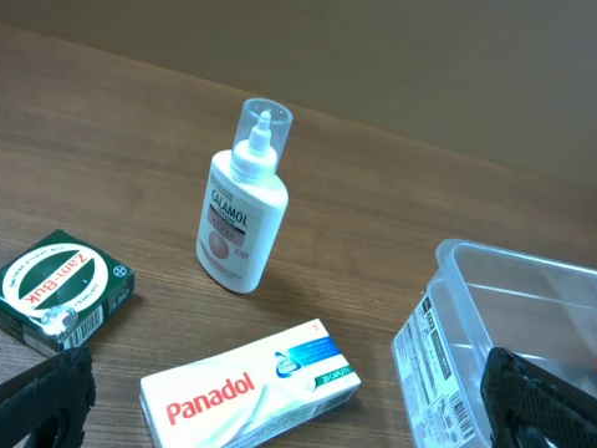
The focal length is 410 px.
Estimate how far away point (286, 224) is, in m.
0.387
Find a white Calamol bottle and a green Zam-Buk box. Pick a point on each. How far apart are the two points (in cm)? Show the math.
White Calamol bottle: at (246, 198), depth ~ 24.9 cm
Green Zam-Buk box: at (50, 298), depth ~ 23.0 cm
Difference in the image plane ~ 12.5 cm
Depth difference = 24.9 - 23.0 = 1.9 cm
Straight-line distance = sqrt(difference in the image plane**2 + depth difference**2) = sqrt(12.5**2 + 1.9**2) = 12.6 cm
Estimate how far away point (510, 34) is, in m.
0.536
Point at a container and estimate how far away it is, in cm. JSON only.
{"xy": [561, 311], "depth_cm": 27.9}
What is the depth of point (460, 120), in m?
0.619
